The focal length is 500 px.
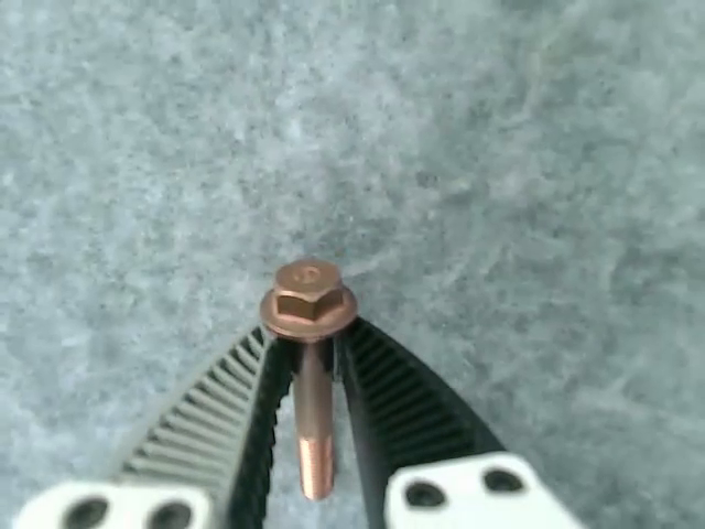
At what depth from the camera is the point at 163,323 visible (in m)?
0.139

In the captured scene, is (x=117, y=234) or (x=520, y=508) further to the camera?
(x=117, y=234)

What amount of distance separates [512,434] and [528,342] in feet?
0.090

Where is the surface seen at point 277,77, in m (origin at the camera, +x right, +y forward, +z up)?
(-0.018, 0.124, 0.047)

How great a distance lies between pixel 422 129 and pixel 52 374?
124 mm

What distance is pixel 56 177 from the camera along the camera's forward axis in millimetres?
131

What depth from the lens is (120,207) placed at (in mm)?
132

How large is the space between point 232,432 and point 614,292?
107 mm

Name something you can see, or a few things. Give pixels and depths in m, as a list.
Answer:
- copper hex-head bolt (310, 303): 0.107 m

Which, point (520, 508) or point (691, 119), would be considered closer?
point (520, 508)

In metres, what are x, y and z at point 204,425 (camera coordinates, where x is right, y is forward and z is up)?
(-0.026, 0.088, -0.028)

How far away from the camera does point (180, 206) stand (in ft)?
0.428

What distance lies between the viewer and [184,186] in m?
0.130

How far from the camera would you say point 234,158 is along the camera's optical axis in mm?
128

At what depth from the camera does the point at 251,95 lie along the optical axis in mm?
125

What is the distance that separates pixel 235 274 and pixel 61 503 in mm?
72

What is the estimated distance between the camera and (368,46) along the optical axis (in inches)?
4.82
